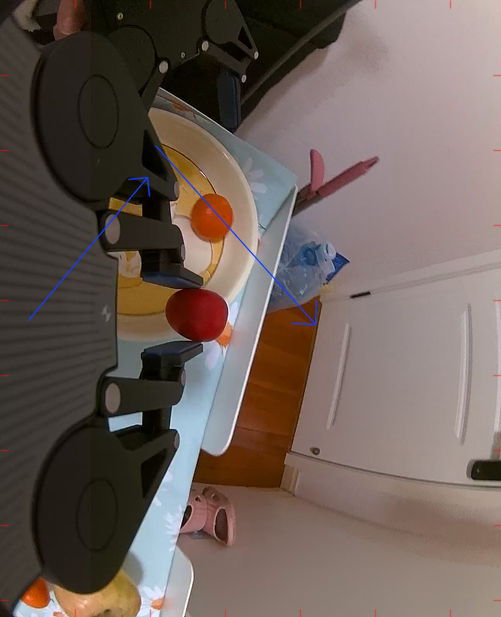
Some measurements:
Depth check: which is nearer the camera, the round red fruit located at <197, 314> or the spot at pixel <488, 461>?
the round red fruit located at <197, 314>
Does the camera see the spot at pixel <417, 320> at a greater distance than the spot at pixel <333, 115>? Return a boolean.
true
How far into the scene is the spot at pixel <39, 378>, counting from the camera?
0.036 metres
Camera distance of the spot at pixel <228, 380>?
0.234 metres
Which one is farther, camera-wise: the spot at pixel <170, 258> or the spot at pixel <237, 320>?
the spot at pixel <237, 320>
